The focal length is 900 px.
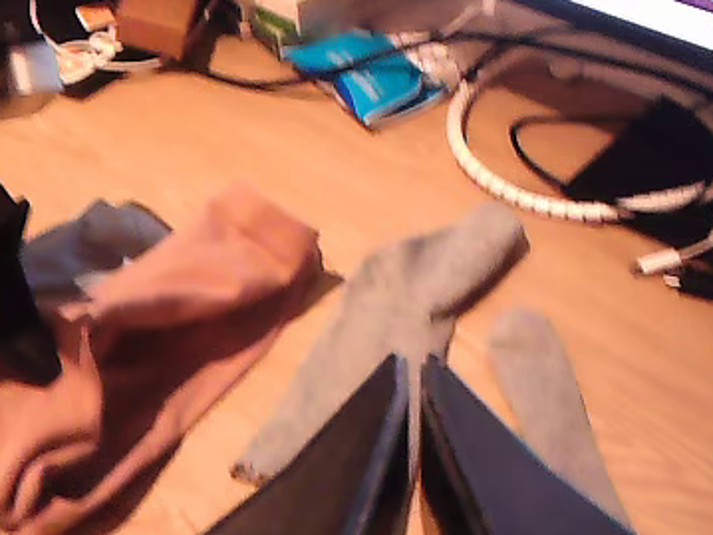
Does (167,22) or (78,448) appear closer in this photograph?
(78,448)

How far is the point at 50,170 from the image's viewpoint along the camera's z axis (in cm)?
64.9

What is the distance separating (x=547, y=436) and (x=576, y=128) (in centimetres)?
30.3

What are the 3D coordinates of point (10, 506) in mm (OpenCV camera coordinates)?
(-153, 105, 420)

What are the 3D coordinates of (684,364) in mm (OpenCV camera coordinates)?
(185, 55, 506)

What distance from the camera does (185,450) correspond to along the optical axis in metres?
0.474

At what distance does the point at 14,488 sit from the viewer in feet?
1.377

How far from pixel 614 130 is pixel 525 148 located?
0.076m

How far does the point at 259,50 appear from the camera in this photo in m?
0.764

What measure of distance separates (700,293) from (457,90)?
26.4 centimetres

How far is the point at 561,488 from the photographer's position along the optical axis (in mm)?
93

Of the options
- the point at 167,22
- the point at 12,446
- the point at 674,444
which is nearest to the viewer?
the point at 12,446

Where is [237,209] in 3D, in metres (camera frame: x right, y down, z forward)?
(-0.068, -0.033, 0.517)

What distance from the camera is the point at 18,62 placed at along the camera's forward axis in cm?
42.2

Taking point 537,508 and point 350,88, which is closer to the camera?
point 537,508

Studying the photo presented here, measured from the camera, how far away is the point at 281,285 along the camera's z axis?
52.4cm

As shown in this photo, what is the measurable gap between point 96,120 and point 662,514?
0.488 metres

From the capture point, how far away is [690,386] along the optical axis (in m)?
0.495

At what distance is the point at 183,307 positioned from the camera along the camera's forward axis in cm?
48.7

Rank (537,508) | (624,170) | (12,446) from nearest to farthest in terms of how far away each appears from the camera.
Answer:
1. (537,508)
2. (12,446)
3. (624,170)

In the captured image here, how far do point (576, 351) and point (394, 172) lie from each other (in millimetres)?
199

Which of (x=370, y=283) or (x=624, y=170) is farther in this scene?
(x=624, y=170)

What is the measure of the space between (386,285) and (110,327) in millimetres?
156
